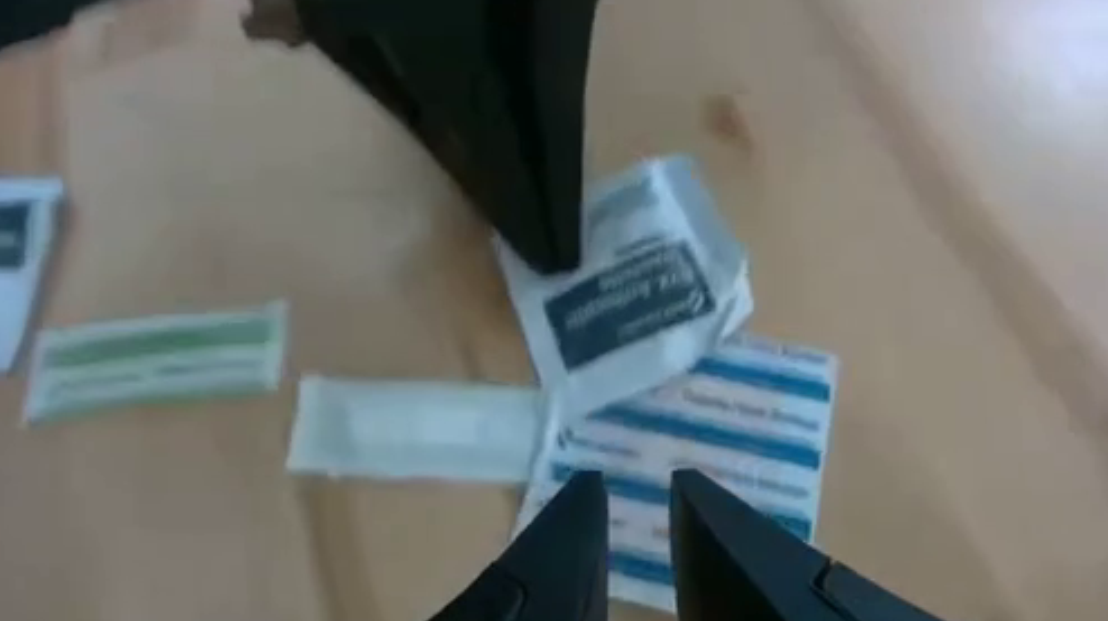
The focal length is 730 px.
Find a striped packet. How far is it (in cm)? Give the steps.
Position in the image: (176, 357)
Edge pixels: (31, 377), (285, 345)
Size in the image = √((285 − 31)² + (377 − 345)²) = 256 px
Physical size ≈ 6.2 cm
Depth = focal length × physical size ÷ size in the image = 730 × 6.2 ÷ 256 = 17.7 cm
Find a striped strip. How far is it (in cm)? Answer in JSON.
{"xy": [779, 449], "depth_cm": 15.8}
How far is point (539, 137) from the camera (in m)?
0.15
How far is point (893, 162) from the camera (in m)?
0.18
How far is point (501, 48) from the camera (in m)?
0.14
